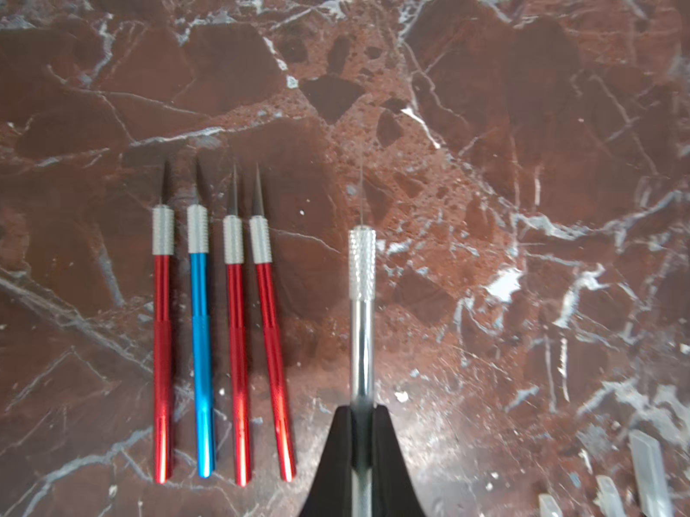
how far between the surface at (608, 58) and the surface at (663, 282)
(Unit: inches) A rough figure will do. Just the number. 5
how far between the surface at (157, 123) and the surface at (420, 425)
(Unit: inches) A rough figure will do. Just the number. 7
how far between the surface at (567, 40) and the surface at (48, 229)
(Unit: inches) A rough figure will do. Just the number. 11
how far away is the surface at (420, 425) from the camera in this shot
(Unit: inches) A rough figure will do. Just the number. 6
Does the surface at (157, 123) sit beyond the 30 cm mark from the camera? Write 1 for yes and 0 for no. 0
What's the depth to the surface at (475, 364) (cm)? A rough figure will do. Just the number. 15
